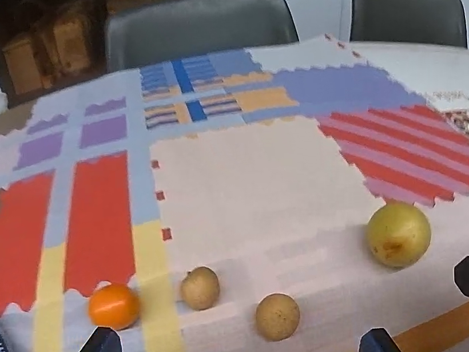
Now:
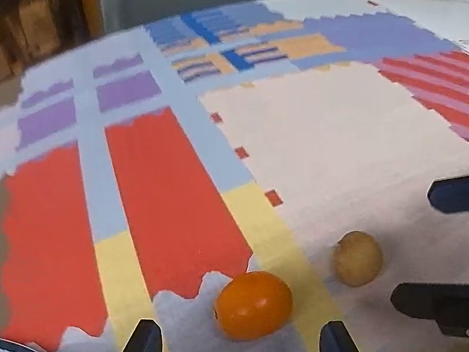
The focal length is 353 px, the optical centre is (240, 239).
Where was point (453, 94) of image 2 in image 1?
[389, 149]
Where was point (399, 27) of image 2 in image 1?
[370, 80]
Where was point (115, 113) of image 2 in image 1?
[88, 150]
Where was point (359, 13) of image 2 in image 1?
[336, 65]
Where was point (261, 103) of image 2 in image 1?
[195, 153]
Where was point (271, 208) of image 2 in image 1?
[161, 241]
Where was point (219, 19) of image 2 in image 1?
[204, 67]
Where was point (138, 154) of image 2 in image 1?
[90, 188]
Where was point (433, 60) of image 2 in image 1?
[387, 114]
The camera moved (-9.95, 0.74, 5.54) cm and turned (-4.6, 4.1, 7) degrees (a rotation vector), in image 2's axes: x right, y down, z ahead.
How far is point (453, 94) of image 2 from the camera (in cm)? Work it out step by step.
Same point in image 1: (389, 149)
Lens distortion: too large to triangulate
Depth ≈ 29.4 cm
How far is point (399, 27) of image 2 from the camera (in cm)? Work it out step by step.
Same point in image 1: (370, 80)
Lens distortion: too large to triangulate
Depth ≈ 40.8 cm
